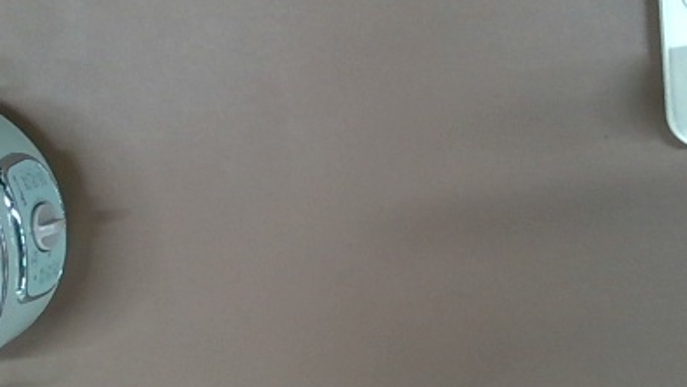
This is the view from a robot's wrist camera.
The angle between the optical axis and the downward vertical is 10 deg.
